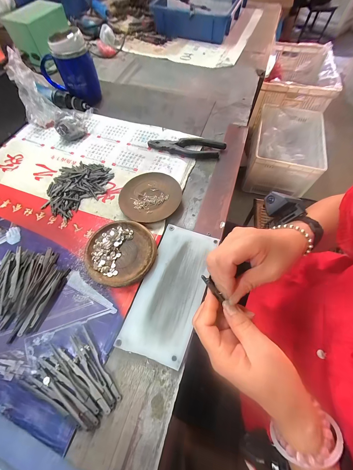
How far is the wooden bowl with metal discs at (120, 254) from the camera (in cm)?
31.8
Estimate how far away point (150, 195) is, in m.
0.36
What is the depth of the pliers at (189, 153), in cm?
43.1
